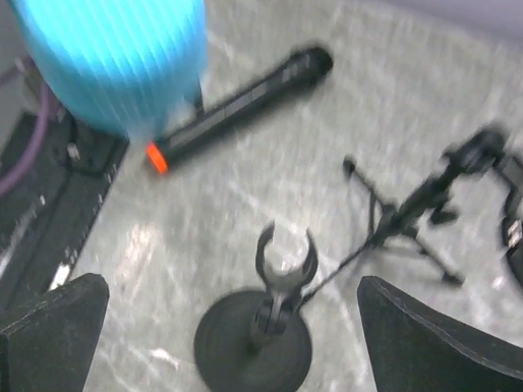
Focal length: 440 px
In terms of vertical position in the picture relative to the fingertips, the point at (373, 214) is further up.
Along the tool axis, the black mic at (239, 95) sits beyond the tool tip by 35 centimetres.
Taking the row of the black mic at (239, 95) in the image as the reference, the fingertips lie below it.
